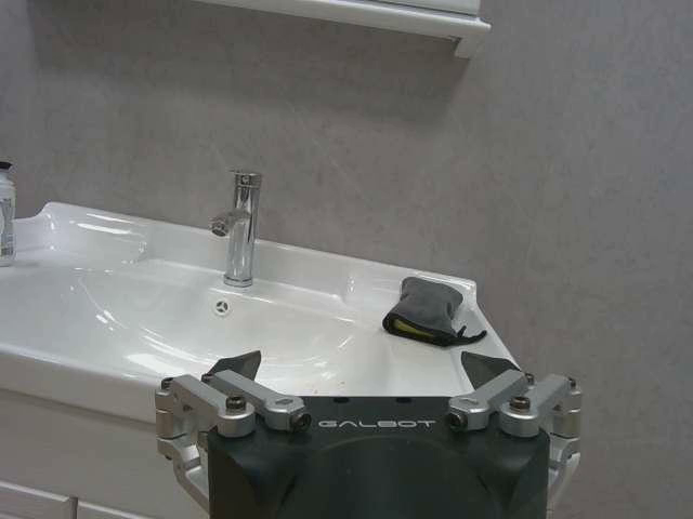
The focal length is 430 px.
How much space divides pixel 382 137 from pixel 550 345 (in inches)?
18.73

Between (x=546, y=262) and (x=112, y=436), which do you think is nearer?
(x=112, y=436)

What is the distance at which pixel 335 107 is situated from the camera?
2.361 feet

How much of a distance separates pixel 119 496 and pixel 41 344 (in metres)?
0.30

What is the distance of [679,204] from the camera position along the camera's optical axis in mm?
692

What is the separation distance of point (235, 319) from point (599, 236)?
62.2 cm

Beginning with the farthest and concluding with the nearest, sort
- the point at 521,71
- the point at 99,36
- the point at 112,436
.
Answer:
the point at 99,36 → the point at 521,71 → the point at 112,436

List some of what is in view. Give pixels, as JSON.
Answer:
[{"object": "tap", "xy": [239, 227]}]

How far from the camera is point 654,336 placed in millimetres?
734

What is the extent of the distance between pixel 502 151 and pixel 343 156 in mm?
268

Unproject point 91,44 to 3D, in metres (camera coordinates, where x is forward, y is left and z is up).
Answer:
(0.745, 0.443, 0.387)

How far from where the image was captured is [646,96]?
26.34 inches

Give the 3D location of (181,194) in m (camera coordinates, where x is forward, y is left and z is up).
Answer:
(0.776, 0.294, 0.126)

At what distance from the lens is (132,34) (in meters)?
0.73

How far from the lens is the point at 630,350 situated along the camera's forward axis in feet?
2.44

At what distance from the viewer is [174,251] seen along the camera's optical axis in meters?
0.77

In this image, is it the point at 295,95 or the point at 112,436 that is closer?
the point at 112,436

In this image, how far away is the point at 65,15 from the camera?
741mm
